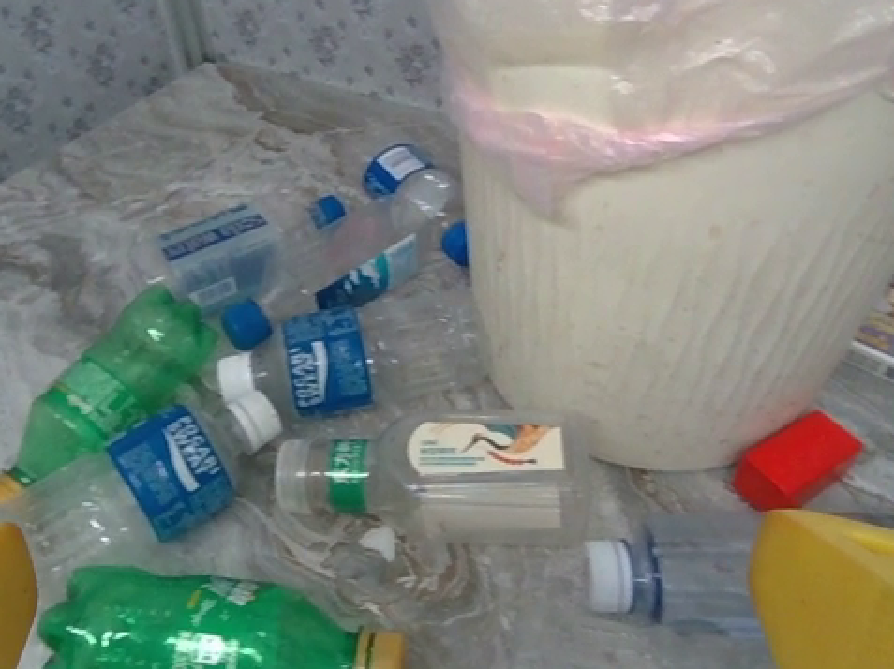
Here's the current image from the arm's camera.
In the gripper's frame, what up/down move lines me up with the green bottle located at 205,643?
7.8 inches down.
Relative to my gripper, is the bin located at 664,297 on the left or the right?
Right.
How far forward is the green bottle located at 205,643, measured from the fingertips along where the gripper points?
About 5.5 inches.
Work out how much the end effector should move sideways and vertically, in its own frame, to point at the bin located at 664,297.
4.8 inches right, then 2.9 inches down.
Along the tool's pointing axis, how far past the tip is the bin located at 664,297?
About 8.6 inches.
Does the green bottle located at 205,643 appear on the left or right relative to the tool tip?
Left.
